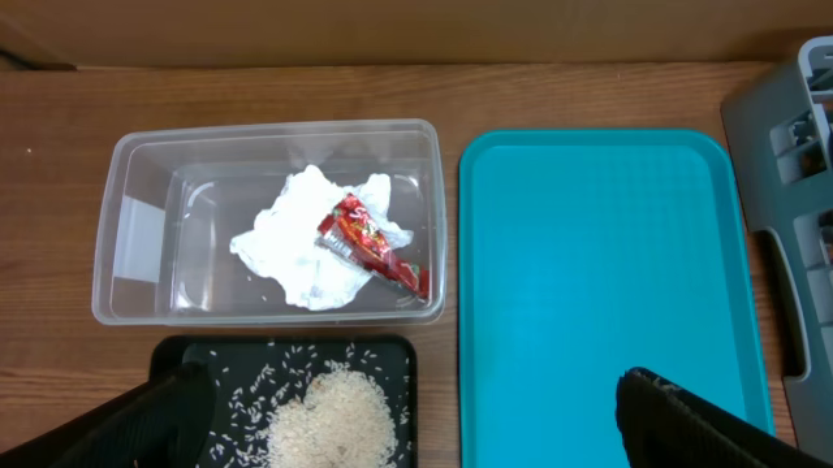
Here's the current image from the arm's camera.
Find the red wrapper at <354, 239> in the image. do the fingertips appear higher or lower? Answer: In the image, the fingertips appear lower than the red wrapper at <354, 239>.
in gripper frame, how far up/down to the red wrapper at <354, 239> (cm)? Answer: In the tool frame, the vertical correction needed to align with the red wrapper at <354, 239> is 12.1 centimeters down.
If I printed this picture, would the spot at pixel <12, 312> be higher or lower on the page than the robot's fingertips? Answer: In the picture, the spot at pixel <12, 312> appears higher than the robot's fingertips.
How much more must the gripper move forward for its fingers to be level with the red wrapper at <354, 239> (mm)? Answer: The along-axis distance from the fingertips to the red wrapper at <354, 239> works out to 311 millimeters.
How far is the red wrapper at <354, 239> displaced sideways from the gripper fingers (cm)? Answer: To be in line with the red wrapper at <354, 239>, the fingertips should slide 6.4 centimeters to the left.
